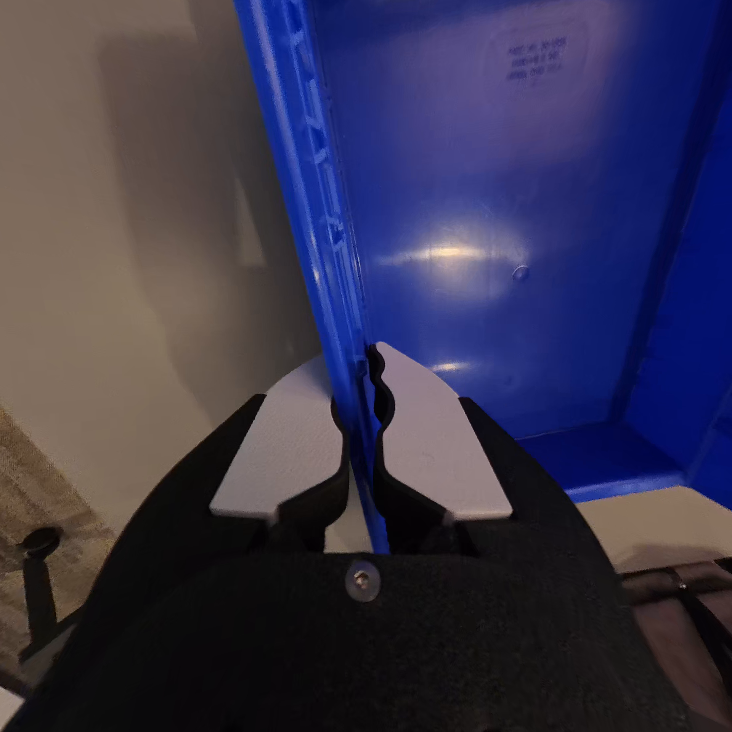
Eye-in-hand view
range to the surface at column 91, row 216 (cm) = 15
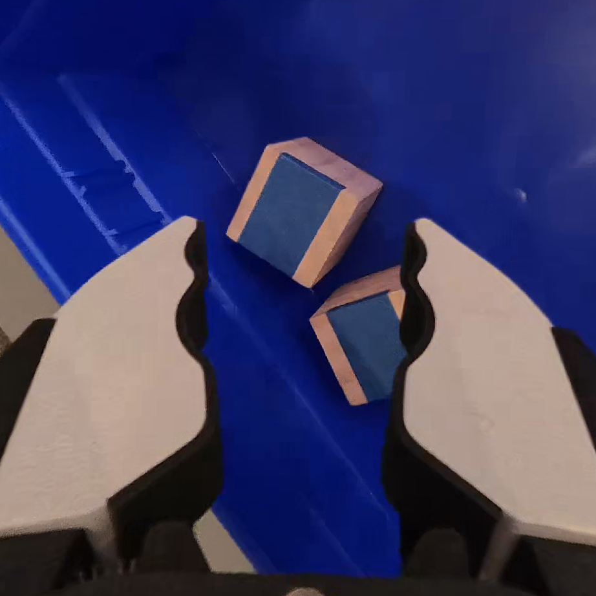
range to the surface at column 585, row 105 (cm) = 17
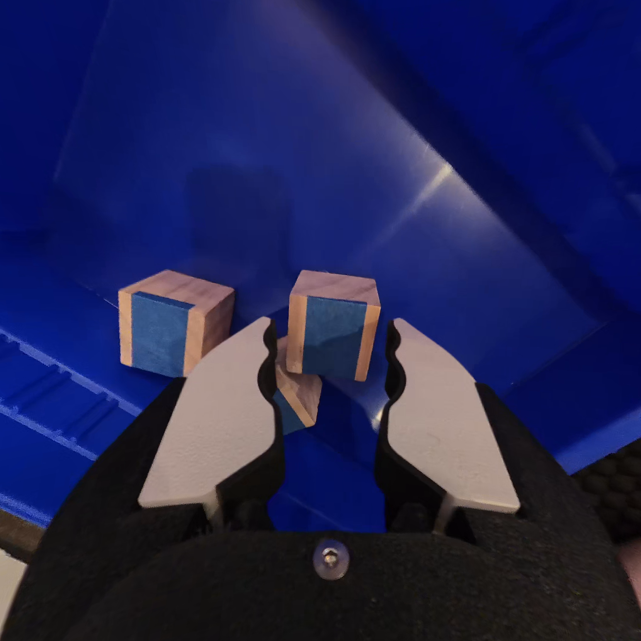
range to the surface at column 159, row 40 (cm) = 14
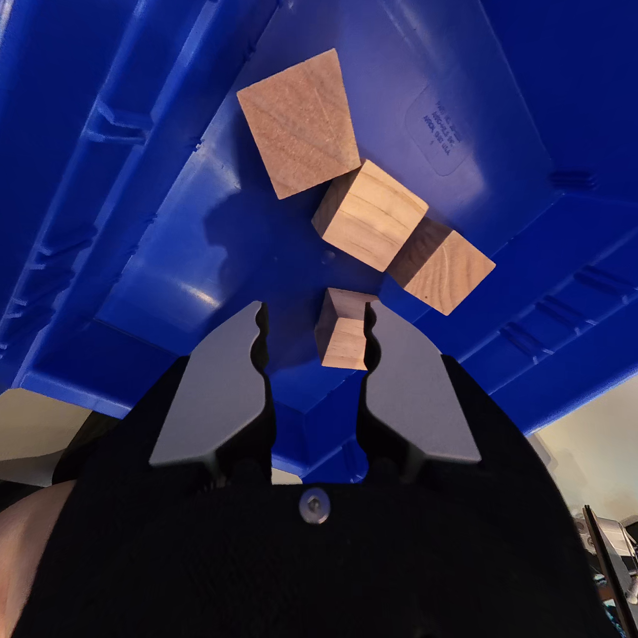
range to the surface at column 249, row 282 (cm) = 18
